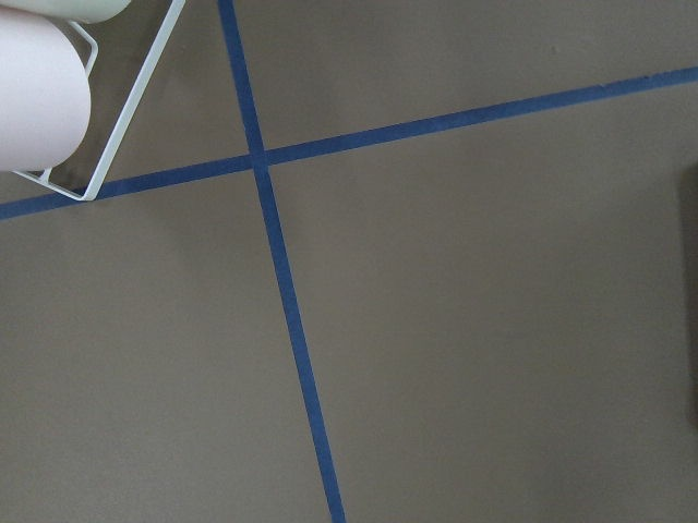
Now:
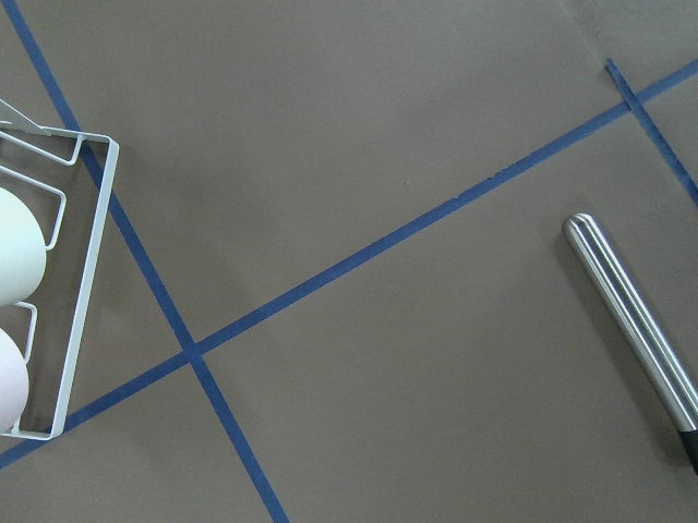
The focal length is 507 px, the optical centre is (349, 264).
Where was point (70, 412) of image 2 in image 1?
[108, 179]
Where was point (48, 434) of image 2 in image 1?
[80, 195]
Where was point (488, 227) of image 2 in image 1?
[622, 131]
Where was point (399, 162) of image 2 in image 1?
[556, 22]
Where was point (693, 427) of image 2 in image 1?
out of view
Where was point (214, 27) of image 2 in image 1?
out of view
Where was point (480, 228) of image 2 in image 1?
[613, 129]
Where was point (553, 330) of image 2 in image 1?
[642, 264]
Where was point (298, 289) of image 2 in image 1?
[395, 128]
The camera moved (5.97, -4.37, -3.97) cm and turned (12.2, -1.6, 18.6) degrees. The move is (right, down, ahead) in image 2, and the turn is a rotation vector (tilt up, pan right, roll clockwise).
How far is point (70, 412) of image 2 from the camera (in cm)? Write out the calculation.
In image 1: (108, 179)
Lens distortion: small
Corrected for the turn = (108, 179) rotated by (-12.2, 1.6, -18.6) degrees = (127, 364)
Shift in x = 127 - 70 = 57 px
Pixels from centre = 127 - 349 = -222 px
Depth = (focal length · move right - pixels from centre · move ahead) / shift = (507 · 5.97 - (-222) · (-3.97)) / 57 = (3026.79 - 881.34) / 57 = 2145.45 / 57 = 37.6 cm
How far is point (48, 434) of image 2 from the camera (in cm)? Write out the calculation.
In image 1: (80, 195)
Lens distortion: small
Corrected for the turn = (80, 195) rotated by (-12.2, 1.6, -18.6) degrees = (104, 389)
Shift in x = 104 - 48 = 56 px
Pixels from centre = 104 - 349 = -245 px
Depth = (focal length · move right - pixels from centre · move ahead) / shift = (507 · 5.97 - (-245) · (-3.97)) / 56 = (3026.79 - 972.65) / 56 = 2054.14 / 56 = 36.7 cm
